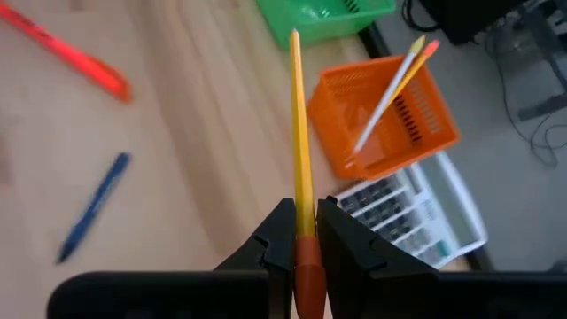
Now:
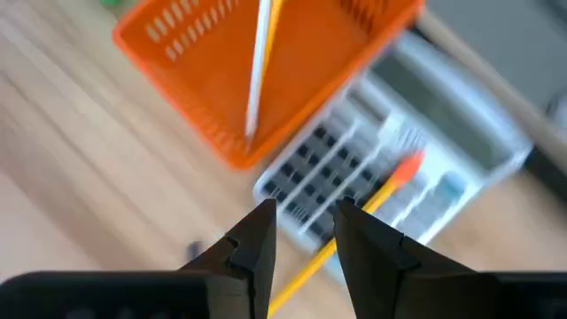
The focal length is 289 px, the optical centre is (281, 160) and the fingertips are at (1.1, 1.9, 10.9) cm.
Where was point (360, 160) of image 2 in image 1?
[400, 210]
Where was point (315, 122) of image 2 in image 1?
[383, 176]
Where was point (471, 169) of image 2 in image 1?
[455, 242]
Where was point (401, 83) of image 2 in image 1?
[432, 177]
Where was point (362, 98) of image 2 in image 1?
[411, 176]
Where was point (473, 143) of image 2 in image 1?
[459, 226]
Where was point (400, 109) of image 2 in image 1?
[429, 191]
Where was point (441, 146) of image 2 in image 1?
[444, 221]
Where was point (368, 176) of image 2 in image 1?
[402, 222]
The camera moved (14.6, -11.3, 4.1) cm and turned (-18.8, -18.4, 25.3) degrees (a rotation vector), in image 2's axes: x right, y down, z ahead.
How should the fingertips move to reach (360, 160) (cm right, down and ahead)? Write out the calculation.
In image 1: (400, 210)
Lens distortion: small
With the camera's turn undone = (400, 210) rotated by (18.8, 18.4, -25.3) degrees = (524, 22)
Parallax in x = 524 - 360 = 164 px
Pixels from centre = 524 - 281 = 243 px
Depth = (focal length × move right - pixels from centre × move ahead) / parallax = (289 × 14.6 - 243 × 4.1) / 164 = (4219.4 - 996.3) / 164 = 3223.1 / 164 = 19.7 cm
Right of the camera = (x - centre x) × depth / focal length = (360 - 281) × 19.7 / 289 = 5.4 cm
Down from the camera = (y - centre y) × depth / focal length = (160 - 160) × 19.7 / 289 = 0.0 cm
From the fingertips = (right, down, depth) - fingertips = (5.4, 0.0, 19.7) - (1.1, 1.9, 10.9) = (4.3, -1.9, 8.8) cm
Between the fingers? no
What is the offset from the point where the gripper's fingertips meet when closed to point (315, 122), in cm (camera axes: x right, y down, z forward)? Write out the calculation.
In image 1: (383, 176)
Lens distortion: small
With the camera's turn undone = (383, 176) rotated by (18.8, 18.4, -25.3) degrees = (487, -8)
Parallax in x = 487 - 315 = 172 px
Pixels from centre = 487 - 281 = 206 px
Depth = (focal length × move right - pixels from centre × move ahead) / parallax = (289 × 14.6 - 206 × 4.1) / 172 = (4219.4 - 844.6) / 172 = 3374.8 / 172 = 19.6 cm
Right of the camera = (x - centre x) × depth / focal length = (315 - 281) × 19.6 / 289 = 2.3 cm
Down from the camera = (y - centre y) × depth / focal length = (122 - 160) × 19.6 / 289 = -2.6 cm
From the fingertips = (right, down, depth) - fingertips = (2.3, -2.6, 19.6) - (1.1, 1.9, 10.9) = (1.2, -4.5, 8.7) cm
Between the fingers? no
